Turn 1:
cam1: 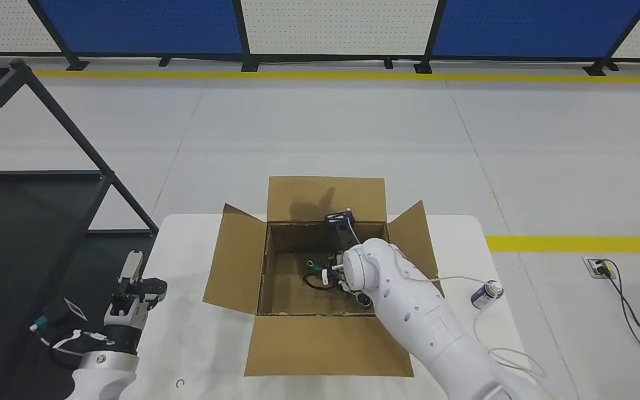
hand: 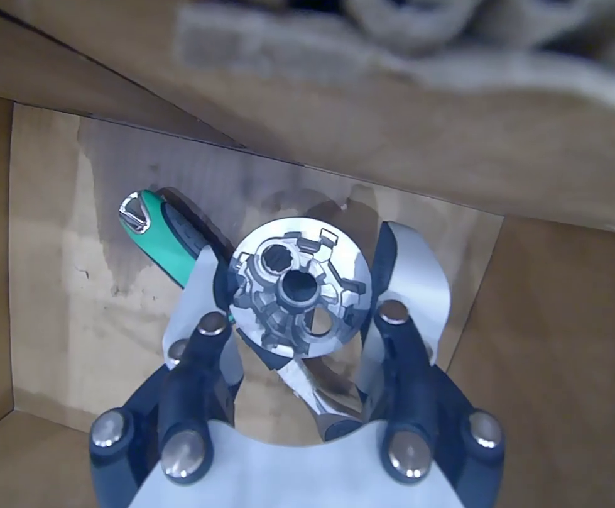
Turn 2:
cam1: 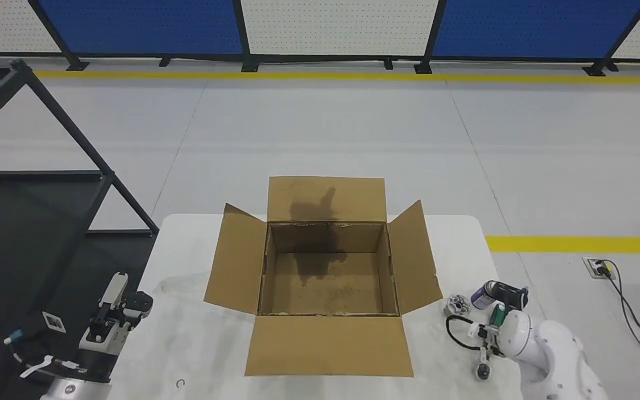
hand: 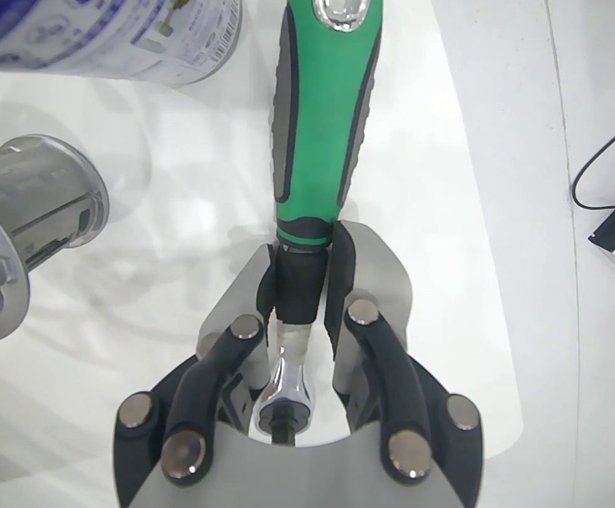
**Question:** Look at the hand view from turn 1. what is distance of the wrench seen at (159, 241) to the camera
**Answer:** It's roughly 15.4 centimeters from the lens.

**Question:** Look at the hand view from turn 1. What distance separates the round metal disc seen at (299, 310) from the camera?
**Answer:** 11.1 centimeters, roughly.

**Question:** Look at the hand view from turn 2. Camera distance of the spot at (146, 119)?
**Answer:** I'd say 10.7 centimeters.

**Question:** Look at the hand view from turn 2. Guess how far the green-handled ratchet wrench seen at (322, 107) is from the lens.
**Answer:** Its depth is about 8.6 centimeters.

